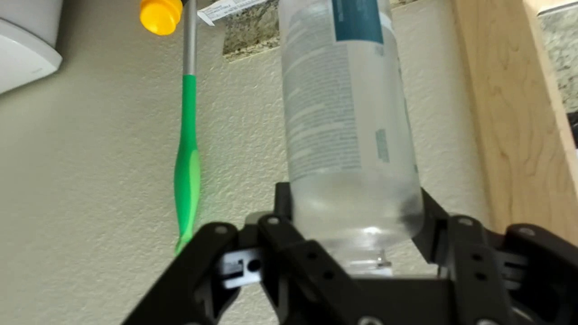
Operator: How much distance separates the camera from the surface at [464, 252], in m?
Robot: 0.097
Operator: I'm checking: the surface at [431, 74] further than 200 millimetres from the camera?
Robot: yes
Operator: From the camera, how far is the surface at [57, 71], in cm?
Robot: 81.1
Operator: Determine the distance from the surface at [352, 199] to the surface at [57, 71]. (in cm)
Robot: 93.3
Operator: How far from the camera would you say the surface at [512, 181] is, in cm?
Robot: 31.5
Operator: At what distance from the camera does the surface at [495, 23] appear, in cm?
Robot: 36.1
